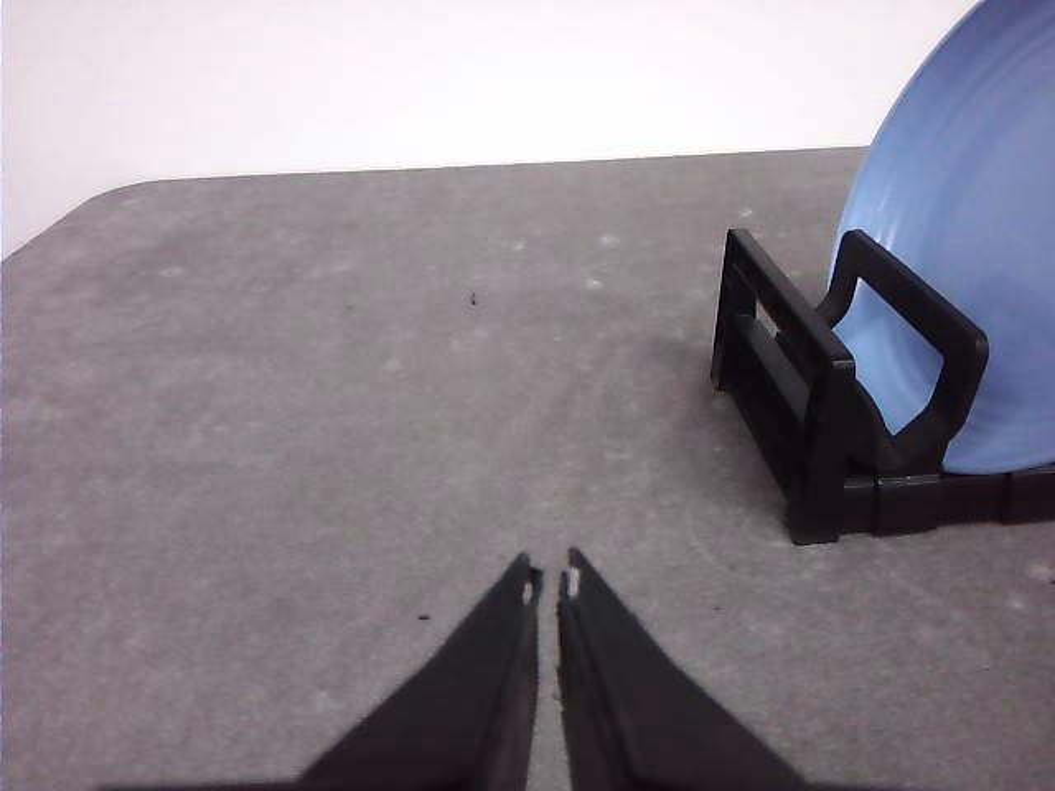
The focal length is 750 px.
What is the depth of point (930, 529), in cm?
28.6
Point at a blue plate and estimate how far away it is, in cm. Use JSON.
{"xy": [953, 188], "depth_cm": 33.9}
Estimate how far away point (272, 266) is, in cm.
51.9
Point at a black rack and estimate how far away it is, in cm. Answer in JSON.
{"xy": [851, 477], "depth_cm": 27.8}
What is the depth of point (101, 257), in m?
0.545
